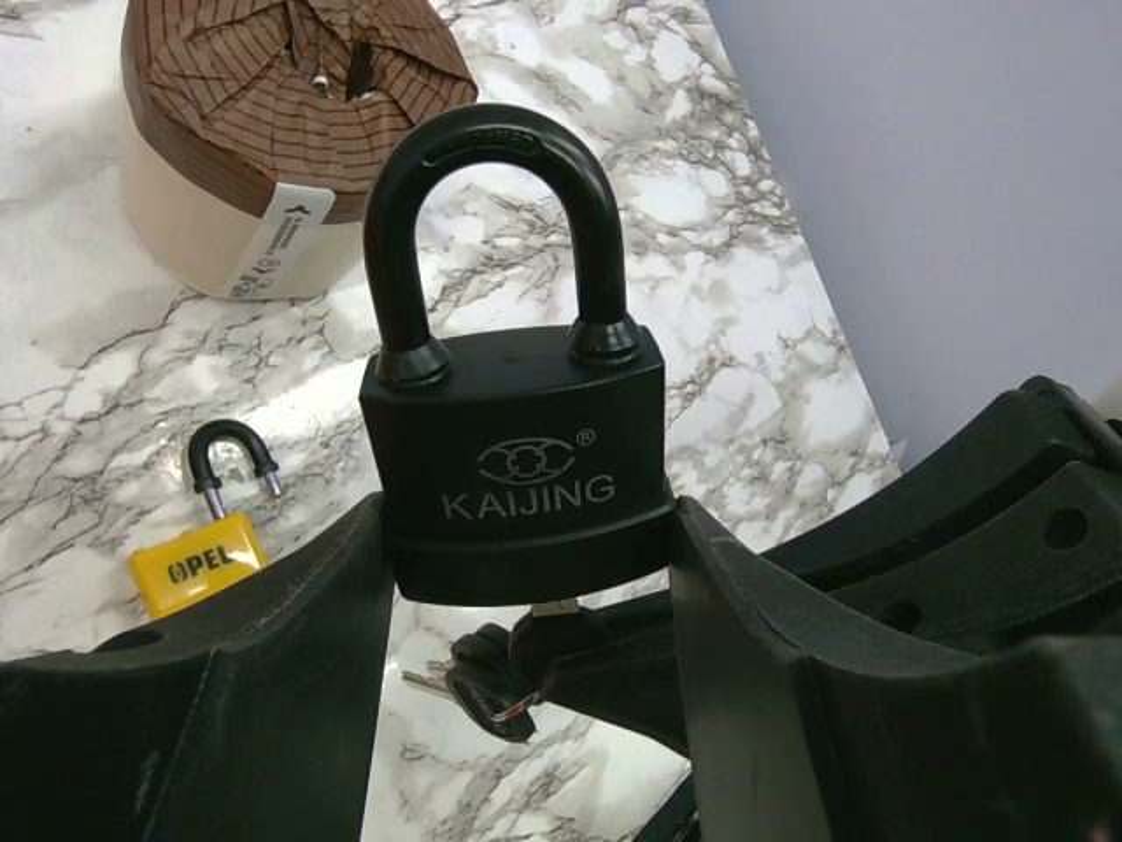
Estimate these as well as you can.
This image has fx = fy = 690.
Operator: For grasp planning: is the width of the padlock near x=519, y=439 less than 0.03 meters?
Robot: no
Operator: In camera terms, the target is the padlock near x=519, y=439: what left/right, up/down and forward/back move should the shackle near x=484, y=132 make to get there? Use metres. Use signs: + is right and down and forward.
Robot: 0.004, 0.046, 0.014
